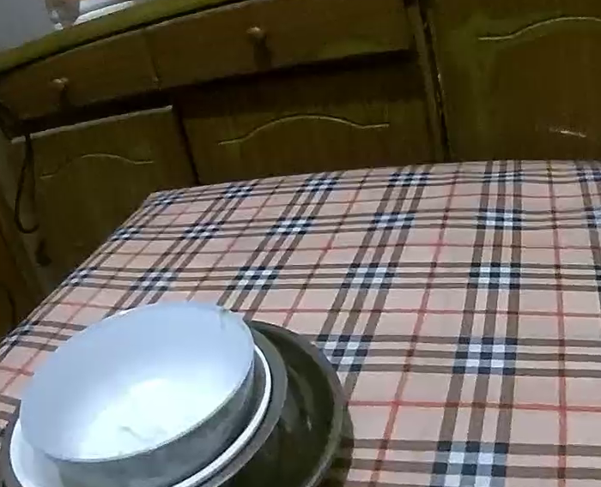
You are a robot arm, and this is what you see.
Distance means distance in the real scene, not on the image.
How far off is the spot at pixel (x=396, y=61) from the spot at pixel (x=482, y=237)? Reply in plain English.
Looks like 14.2in.

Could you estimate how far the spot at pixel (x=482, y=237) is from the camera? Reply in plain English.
About 20.6in.

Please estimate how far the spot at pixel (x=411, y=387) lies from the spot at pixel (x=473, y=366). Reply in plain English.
Close to 1.7in.

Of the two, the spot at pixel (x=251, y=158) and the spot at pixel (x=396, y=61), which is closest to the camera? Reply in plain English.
That's the spot at pixel (x=396, y=61).

